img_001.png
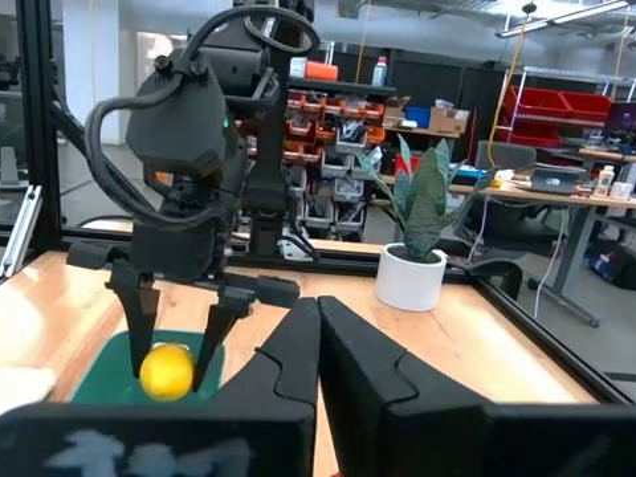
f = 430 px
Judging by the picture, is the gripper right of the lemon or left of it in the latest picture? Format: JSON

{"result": "right"}

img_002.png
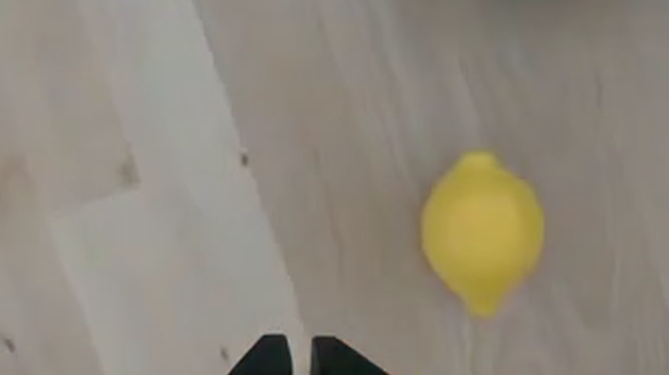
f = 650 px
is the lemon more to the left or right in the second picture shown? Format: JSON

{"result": "right"}

